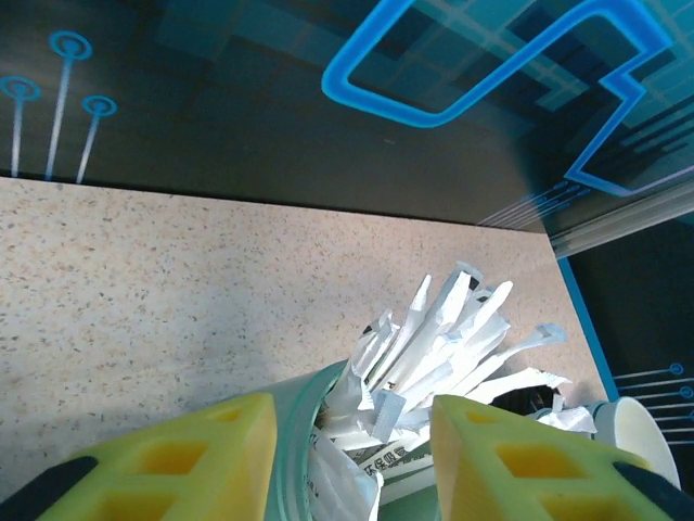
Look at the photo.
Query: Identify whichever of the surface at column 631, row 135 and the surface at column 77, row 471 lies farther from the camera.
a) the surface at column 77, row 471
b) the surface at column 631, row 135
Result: b
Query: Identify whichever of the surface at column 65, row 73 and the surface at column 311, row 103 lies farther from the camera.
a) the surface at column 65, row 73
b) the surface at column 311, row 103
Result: b
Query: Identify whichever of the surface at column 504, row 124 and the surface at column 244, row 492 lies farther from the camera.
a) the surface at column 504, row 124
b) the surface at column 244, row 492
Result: a
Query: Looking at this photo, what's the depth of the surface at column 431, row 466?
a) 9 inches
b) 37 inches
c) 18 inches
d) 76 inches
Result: a
